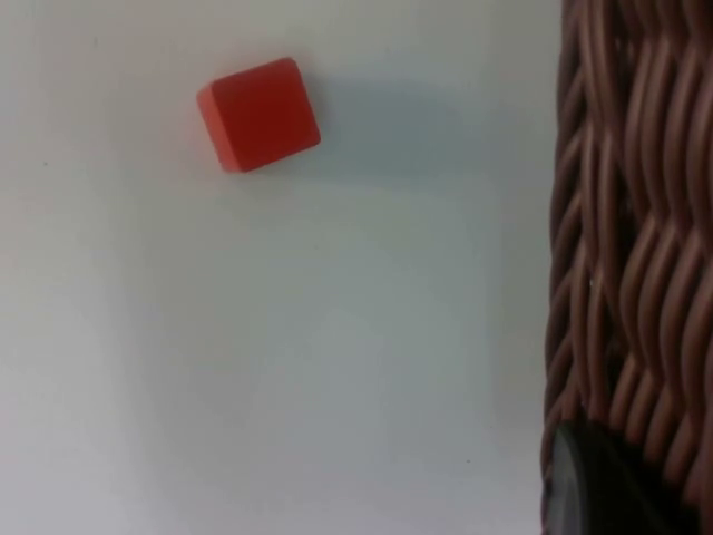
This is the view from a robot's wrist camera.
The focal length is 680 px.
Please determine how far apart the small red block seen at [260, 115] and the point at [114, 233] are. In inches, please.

2.6 inches

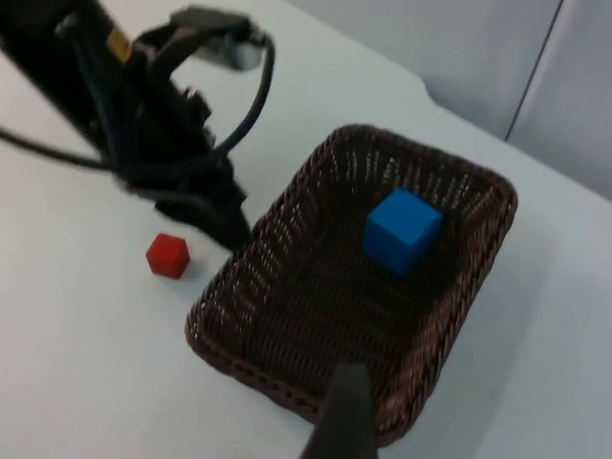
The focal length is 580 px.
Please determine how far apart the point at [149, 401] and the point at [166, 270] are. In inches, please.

4.9 inches

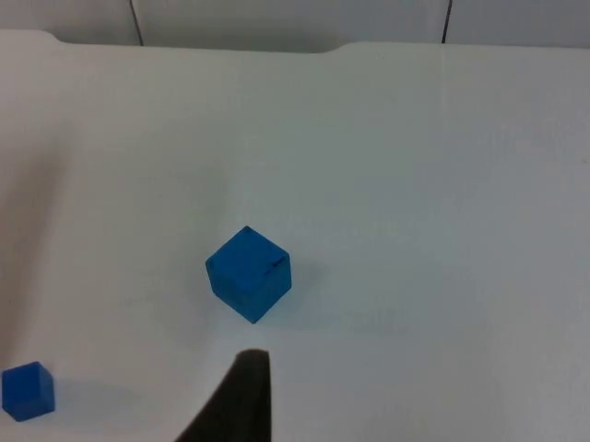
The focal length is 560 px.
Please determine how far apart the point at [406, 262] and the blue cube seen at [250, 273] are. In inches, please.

5.9 inches

